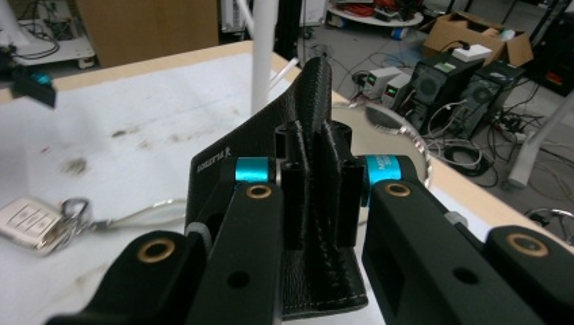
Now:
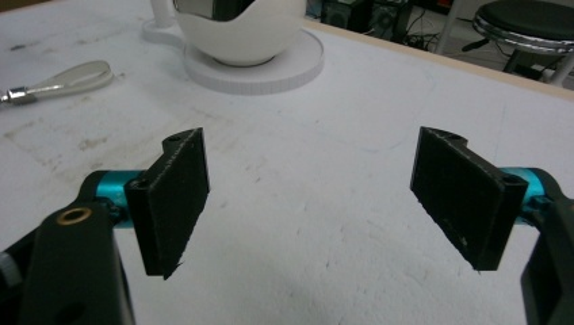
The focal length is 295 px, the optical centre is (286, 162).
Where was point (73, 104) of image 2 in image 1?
hidden
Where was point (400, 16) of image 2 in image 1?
[499, 95]
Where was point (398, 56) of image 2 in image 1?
hidden
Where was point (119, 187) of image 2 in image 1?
on the gripper
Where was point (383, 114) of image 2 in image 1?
out of view
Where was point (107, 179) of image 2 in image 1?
on the gripper
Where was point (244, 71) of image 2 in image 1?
hidden
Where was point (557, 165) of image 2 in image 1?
out of view
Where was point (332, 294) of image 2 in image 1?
out of view
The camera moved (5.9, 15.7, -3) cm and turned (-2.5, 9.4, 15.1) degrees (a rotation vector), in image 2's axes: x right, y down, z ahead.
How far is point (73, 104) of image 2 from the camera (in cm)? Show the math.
Same point in image 1: hidden, so can't triangulate
Depth by eye ≈ 28.2 cm
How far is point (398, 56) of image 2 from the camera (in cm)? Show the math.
Same point in image 1: hidden, so can't triangulate
Depth by eye ≈ 37.2 cm
